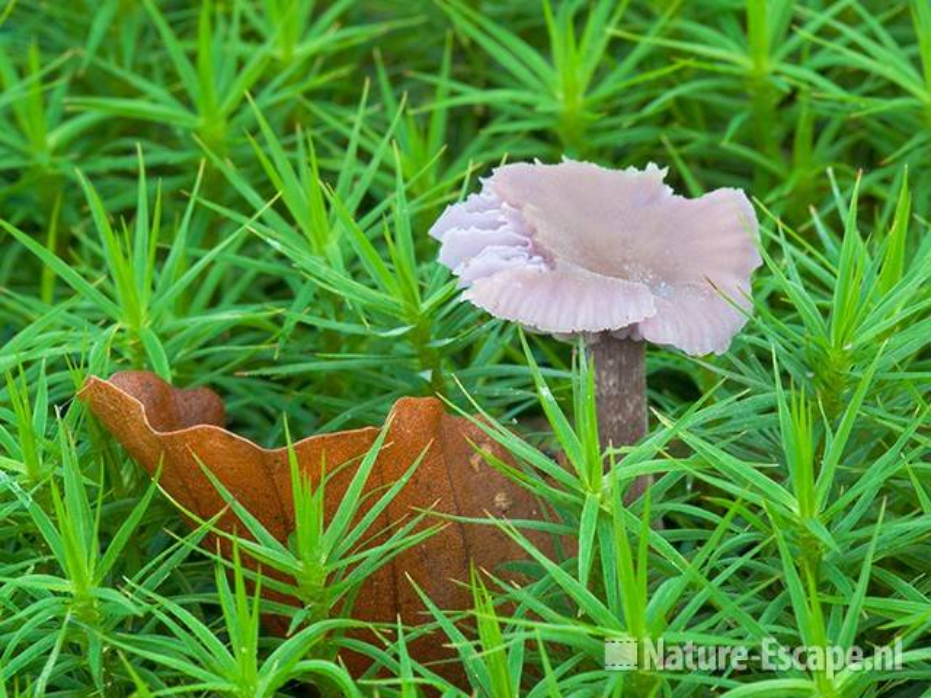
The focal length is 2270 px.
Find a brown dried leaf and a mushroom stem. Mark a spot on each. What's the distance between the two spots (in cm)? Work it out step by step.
Brown dried leaf: at (271, 502), depth ≈ 26.8 cm
Mushroom stem: at (620, 394), depth ≈ 27.9 cm
Offset in the image plane ≈ 4.4 cm
Depth offset = 27.9 - 26.8 = 1.1 cm
Total distance = √(offset in the image plane² + depth offset²) = √(4.4² + 1.1²) = 4.5 cm
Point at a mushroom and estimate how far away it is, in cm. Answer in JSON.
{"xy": [605, 268], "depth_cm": 27.6}
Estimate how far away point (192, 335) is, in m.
0.306
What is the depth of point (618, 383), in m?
0.279
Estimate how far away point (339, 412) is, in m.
0.307
